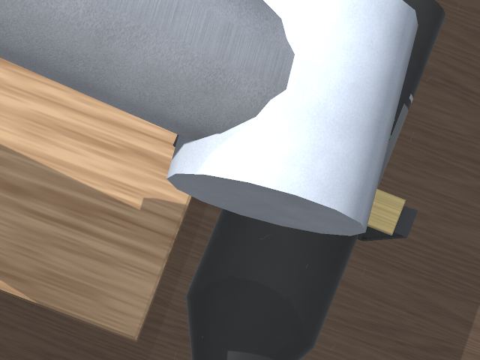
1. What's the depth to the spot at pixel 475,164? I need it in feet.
~6.1 feet
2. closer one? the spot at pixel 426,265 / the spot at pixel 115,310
The spot at pixel 115,310
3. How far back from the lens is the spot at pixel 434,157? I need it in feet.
~6.1 feet
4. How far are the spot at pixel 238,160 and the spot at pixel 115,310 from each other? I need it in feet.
~1.5 feet
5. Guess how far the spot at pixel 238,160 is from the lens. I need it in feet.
~2.0 feet
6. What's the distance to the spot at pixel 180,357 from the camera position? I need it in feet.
~6.0 feet
